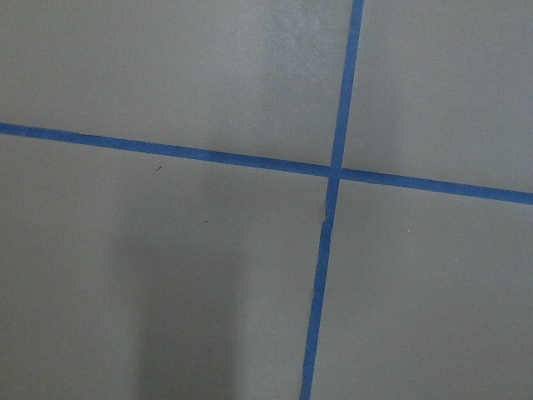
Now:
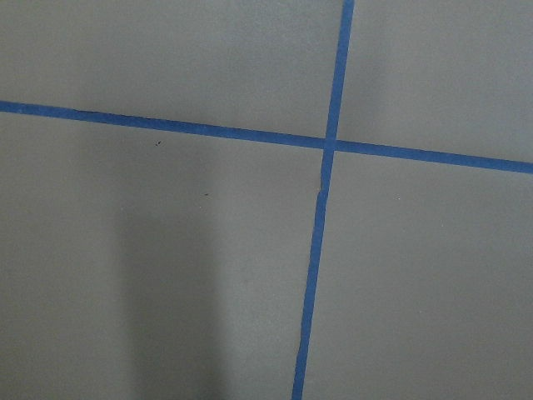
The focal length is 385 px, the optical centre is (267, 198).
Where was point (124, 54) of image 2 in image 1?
[130, 80]
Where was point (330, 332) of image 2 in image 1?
[335, 376]
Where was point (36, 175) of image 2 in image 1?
[33, 198]
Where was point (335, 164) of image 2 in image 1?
[340, 193]
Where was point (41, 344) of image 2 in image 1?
[23, 379]
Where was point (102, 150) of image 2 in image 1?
[101, 174]
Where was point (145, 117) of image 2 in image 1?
[147, 141]
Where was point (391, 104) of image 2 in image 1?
[397, 133]
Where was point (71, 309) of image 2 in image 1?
[58, 341]
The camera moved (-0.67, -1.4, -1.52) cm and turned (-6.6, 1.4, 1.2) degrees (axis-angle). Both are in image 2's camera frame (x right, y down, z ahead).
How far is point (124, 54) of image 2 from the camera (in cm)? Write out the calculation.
In image 1: (130, 80)
Lens distortion: small
Corrected for the turn = (130, 80) rotated by (6.6, -1.4, -1.2) degrees = (110, 31)
Parallax in y = 31 − 54 = -23 px
Pixels from centre = 31 − 198 = -167 px
Depth = (focal length × move down − pixels from centre × move ahead) ÷ parallax = (385 × (-1.4) − (-167) × (-1.52)) ÷ (-23) = (-539 − 253.84) ÷ (-23) = -792.84 ÷ (-23) = 34.5 cm
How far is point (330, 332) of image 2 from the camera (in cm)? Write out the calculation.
In image 1: (335, 376)
Lens distortion: small
Corrected for the turn = (335, 376) rotated by (6.6, -1.4, -1.2) degrees = (326, 323)
Parallax in y = 323 − 332 = -9 px, too small to triangulate
Estimated depth ≈ 38.0 cm
